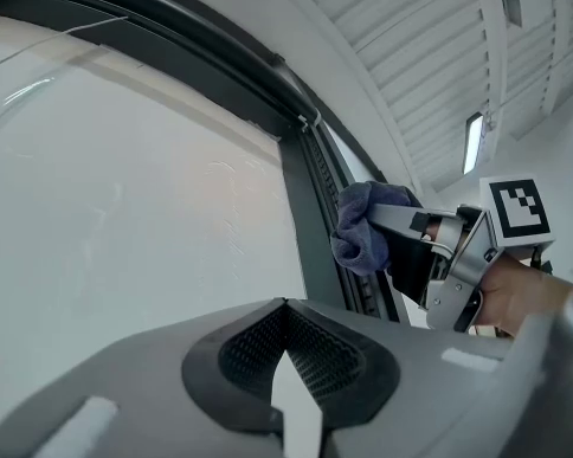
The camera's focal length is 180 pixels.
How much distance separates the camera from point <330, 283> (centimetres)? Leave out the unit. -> 22.5
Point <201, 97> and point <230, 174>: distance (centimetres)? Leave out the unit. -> 17.7
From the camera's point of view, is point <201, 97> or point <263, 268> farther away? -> point <201, 97>
